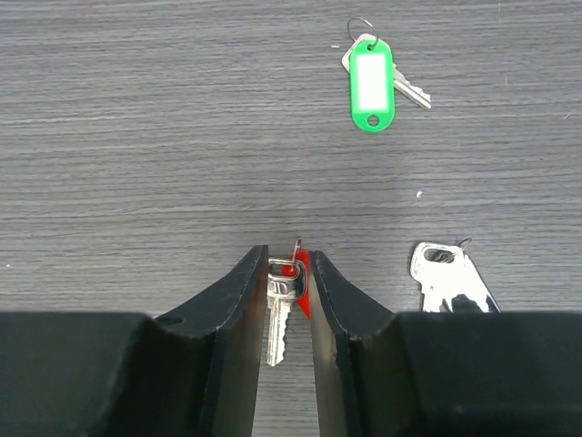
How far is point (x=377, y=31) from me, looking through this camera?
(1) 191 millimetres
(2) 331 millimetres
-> (1)
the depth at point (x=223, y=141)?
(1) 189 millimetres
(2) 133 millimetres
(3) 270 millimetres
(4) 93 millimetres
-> (1)
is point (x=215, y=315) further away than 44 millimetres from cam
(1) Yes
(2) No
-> (1)
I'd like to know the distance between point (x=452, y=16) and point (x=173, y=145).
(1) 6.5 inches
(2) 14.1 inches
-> (1)
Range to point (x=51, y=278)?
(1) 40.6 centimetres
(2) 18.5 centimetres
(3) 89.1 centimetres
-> (2)
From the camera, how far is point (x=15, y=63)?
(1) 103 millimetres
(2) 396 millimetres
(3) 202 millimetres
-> (3)
